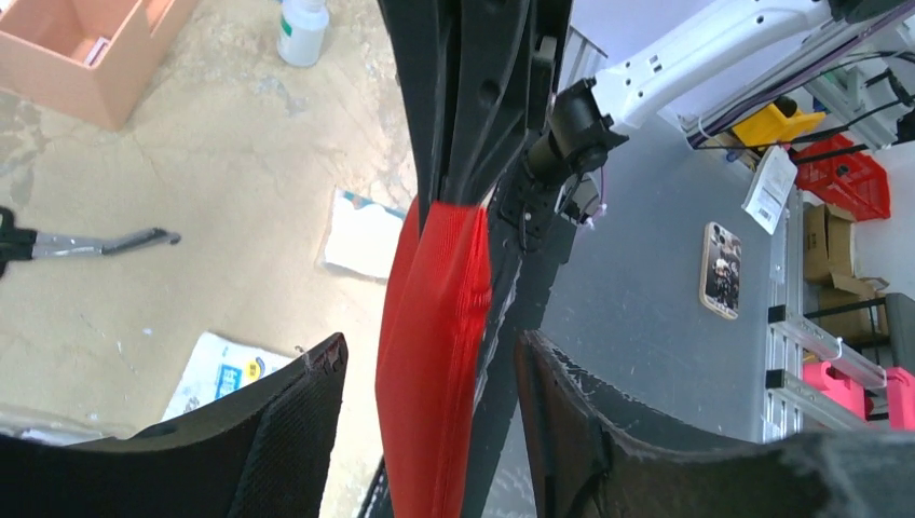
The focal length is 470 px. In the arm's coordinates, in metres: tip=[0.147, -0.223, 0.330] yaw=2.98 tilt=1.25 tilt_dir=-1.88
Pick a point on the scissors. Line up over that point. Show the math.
Scissors: pixel (27, 245)
Going straight down, the gripper lands at: (309, 410)
Gap right in the image: about -0.230 m
Gap up in the image: about 0.114 m
Image right, in the arm's axes = (cos(yaw), sin(yaw)) = (cos(2.98), sin(2.98)) = (-0.987, 0.161)
Image up, in the arm's axes = (-sin(yaw), cos(yaw)) = (-0.161, -0.987)
Move = gap right * image right + gap up * image up = -0.230 * (-0.987, 0.161) + 0.114 * (-0.161, -0.987) = (0.209, -0.150) m
Goal = tip + move = (0.147, -0.223) + (0.209, -0.150) = (0.356, -0.373) m
Length of the move = sqrt(0.209^2 + (-0.150)^2) = 0.257 m
Lined up before moving (within 0.02 m)? 0.257 >= 0.02, so no
